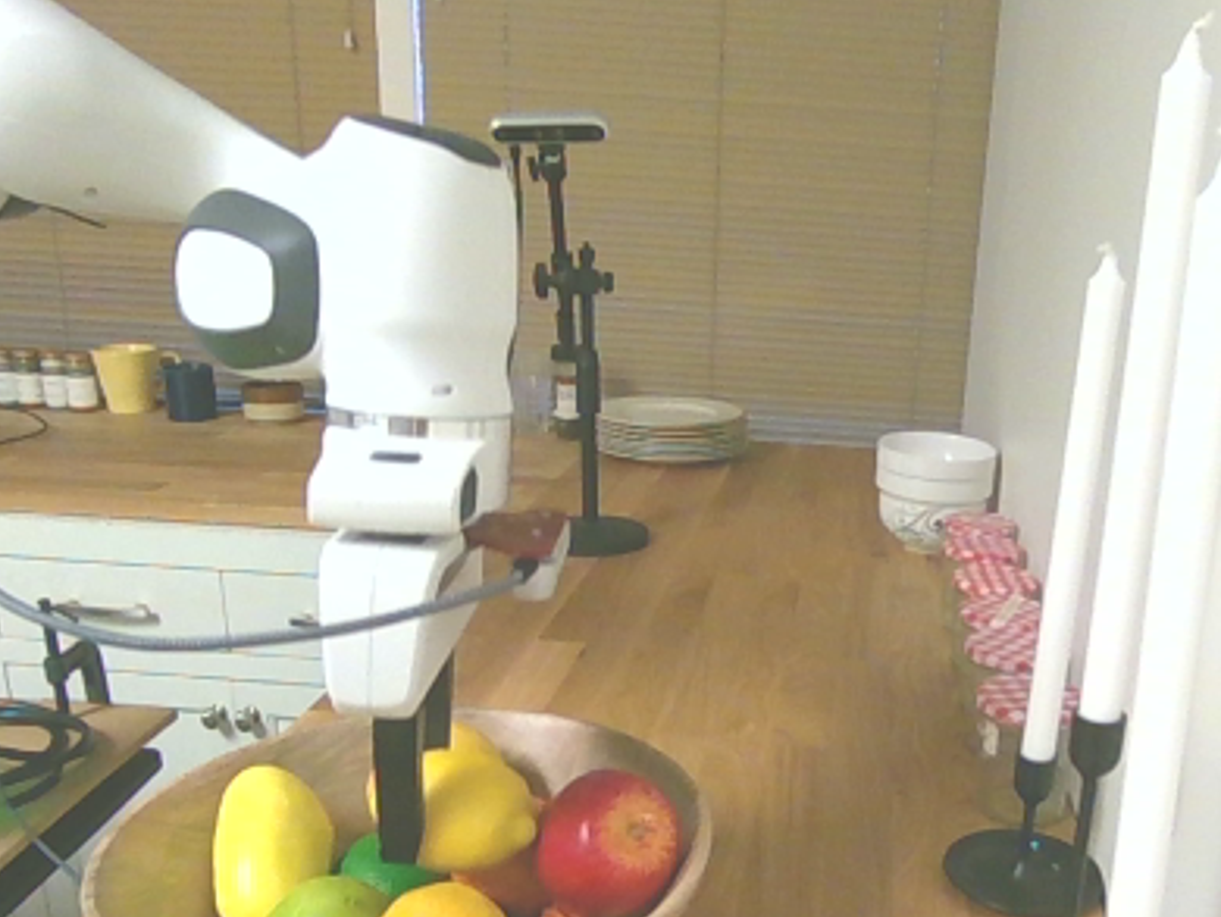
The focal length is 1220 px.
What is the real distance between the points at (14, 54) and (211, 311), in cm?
21.3
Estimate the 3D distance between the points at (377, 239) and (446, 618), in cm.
17.8
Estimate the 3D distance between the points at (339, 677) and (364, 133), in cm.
23.6
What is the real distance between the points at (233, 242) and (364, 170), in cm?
7.5
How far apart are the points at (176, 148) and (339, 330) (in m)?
0.243
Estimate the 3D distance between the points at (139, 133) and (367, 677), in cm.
38.0
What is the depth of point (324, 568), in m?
0.510
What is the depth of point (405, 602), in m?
0.512
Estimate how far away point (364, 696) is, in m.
0.517
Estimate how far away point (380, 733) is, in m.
0.581
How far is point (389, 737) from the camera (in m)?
0.581
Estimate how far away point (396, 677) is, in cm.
51.6
